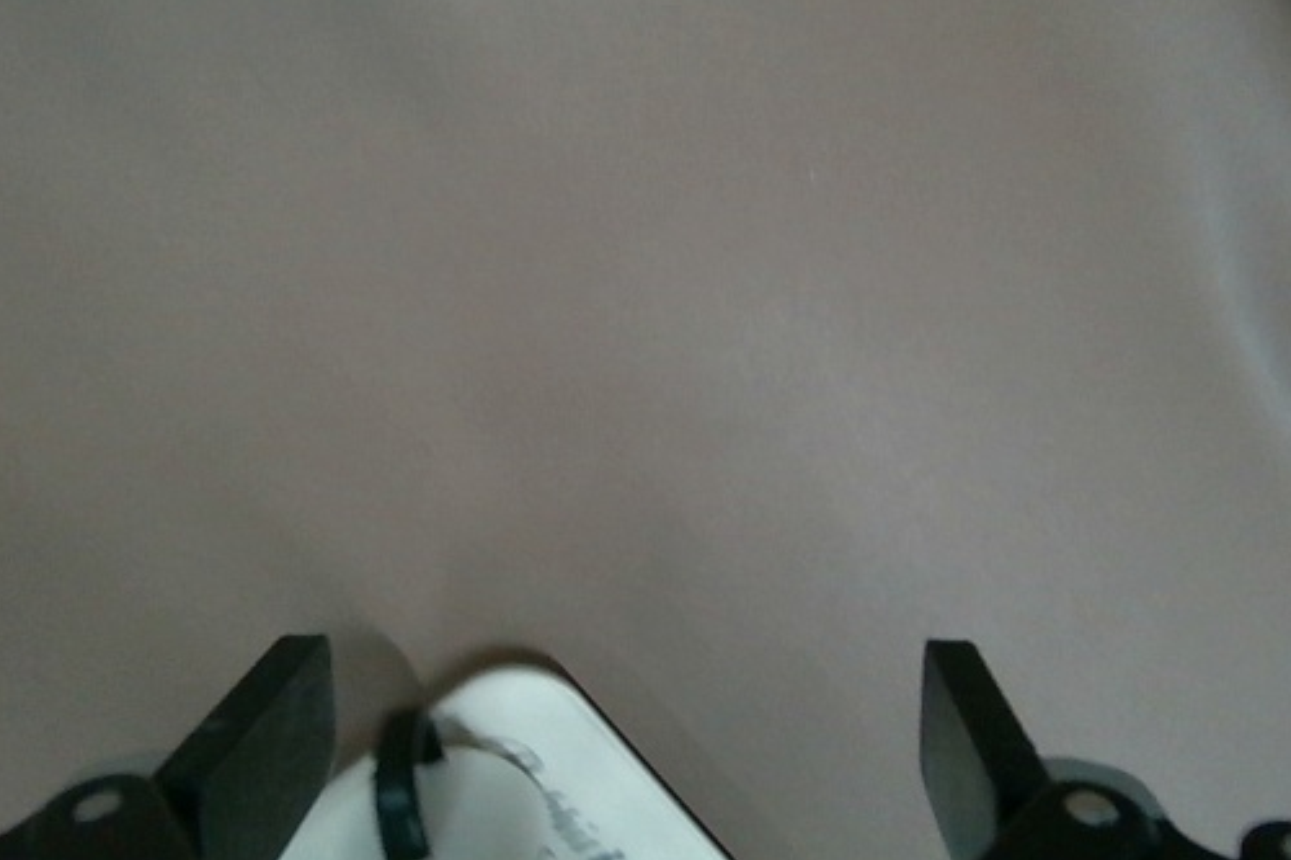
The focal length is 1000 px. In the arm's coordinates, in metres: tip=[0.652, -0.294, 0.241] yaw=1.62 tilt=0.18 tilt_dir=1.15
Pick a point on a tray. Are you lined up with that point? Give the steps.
Tray: pixel (553, 799)
Going straight down, the gripper lands at: (568, 370)
Error right in the image ≈ -0.013 m
Error up in the image ≈ -0.192 m
Image right, in the arm's axes = (cos(yaw), sin(yaw)) = (cos(1.62), sin(1.62)) = (-0.049, 0.999)
Image up, in the arm's axes = (-sin(yaw), cos(yaw)) = (-0.999, -0.049)
Move = error right * image right + error up * image up = -0.013 * (-0.049, 0.999) + (-0.192) * (-0.999, -0.049) = (0.192, -0.004) m
New position = tip + move = (0.652, -0.294) + (0.192, -0.004) = (0.844, -0.298) m
Distance to move = sqrt(0.192^2 + (-0.004)^2) = 0.192 m
Lined up (within 0.02 m)? 0.192 >= 0.02, so no
